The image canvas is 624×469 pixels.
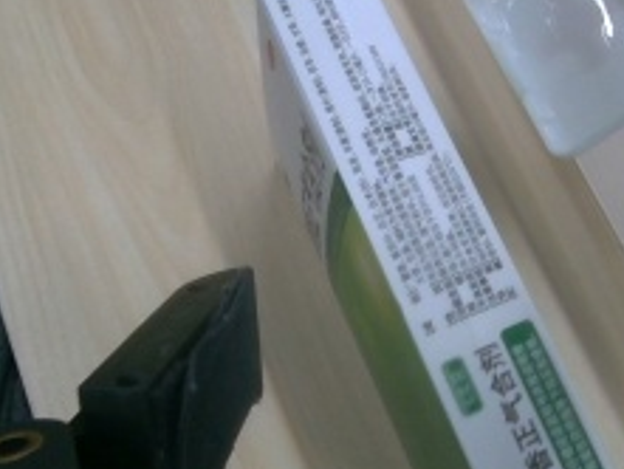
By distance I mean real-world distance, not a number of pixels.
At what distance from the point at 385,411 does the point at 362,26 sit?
127 mm

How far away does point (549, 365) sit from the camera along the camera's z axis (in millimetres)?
119

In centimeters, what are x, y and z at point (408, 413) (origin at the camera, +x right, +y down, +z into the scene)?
(2.6, 4.8, 16.1)

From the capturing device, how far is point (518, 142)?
24.1cm

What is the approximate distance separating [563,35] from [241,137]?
121mm

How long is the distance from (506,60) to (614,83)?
0.037 metres

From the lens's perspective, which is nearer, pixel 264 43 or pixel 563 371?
pixel 563 371

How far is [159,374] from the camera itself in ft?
0.237

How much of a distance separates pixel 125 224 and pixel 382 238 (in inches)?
5.09

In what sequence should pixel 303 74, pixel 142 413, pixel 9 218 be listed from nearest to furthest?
pixel 142 413, pixel 303 74, pixel 9 218

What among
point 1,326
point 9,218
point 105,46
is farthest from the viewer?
point 1,326

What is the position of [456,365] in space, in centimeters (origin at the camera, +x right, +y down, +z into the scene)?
(2.9, 2.6, 11.8)

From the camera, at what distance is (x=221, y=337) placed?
8.6 centimetres

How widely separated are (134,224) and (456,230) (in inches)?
5.41

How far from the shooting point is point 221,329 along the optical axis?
8.6 centimetres

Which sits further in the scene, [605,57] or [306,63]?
[605,57]

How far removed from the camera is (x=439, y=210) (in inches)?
5.05

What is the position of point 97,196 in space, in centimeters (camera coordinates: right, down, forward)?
(-7.4, -1.3, 23.3)

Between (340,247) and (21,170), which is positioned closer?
(340,247)

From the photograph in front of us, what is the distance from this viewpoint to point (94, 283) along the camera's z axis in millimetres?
222

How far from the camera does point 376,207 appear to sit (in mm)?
129

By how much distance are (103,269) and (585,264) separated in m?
0.177

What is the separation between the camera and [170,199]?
9.15 inches
